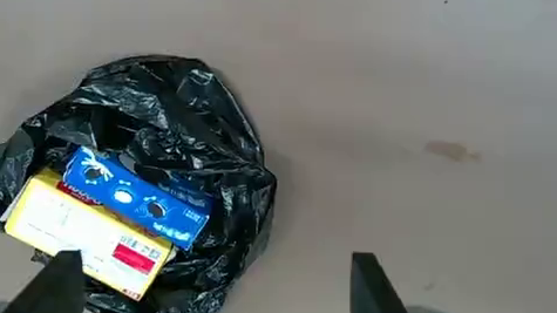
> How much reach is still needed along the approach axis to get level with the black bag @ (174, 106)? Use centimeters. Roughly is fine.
34 cm
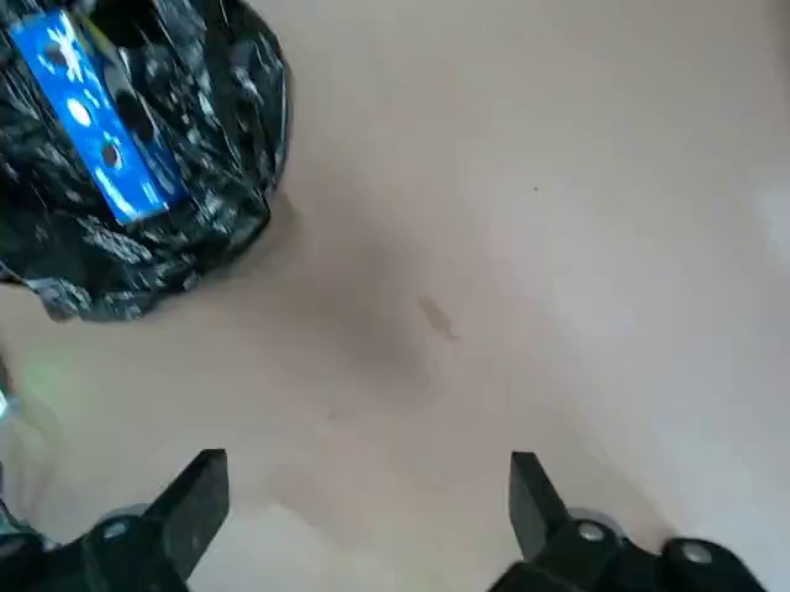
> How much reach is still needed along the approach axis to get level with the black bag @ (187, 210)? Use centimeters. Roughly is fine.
37 cm
